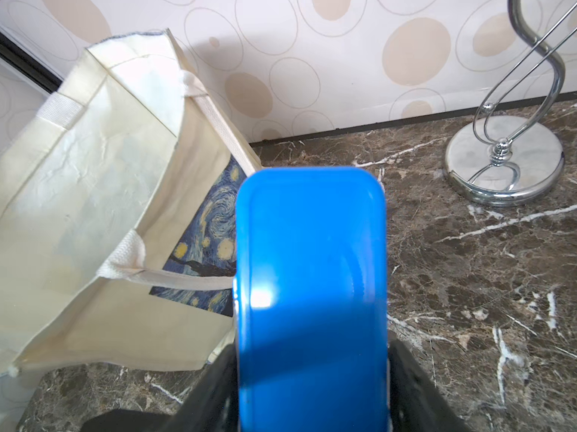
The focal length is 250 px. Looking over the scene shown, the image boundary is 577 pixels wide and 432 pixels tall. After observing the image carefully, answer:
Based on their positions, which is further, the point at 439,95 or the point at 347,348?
the point at 439,95

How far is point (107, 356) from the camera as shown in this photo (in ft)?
0.831

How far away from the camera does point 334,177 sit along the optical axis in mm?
79

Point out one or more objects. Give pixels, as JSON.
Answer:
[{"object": "chrome wire stand", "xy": [503, 157]}]

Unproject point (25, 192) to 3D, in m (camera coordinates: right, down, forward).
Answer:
(-0.315, -0.027, 0.338)

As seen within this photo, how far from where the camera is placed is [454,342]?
28.3 centimetres

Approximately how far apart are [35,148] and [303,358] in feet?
1.416

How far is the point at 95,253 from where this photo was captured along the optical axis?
0.384 metres

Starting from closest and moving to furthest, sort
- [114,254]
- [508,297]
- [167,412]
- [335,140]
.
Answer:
[114,254] < [508,297] < [167,412] < [335,140]

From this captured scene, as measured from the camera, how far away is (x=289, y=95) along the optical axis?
521 mm

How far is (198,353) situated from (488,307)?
14.62 inches

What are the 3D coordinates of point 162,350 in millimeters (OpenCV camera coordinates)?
(-141, 143, 304)

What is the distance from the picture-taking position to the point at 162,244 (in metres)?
0.264

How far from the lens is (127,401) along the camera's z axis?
45.5cm

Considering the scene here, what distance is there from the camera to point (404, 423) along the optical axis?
0.245 feet

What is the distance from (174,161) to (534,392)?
1.395 ft

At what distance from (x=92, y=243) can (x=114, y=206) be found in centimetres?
5.7

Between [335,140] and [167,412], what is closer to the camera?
[167,412]
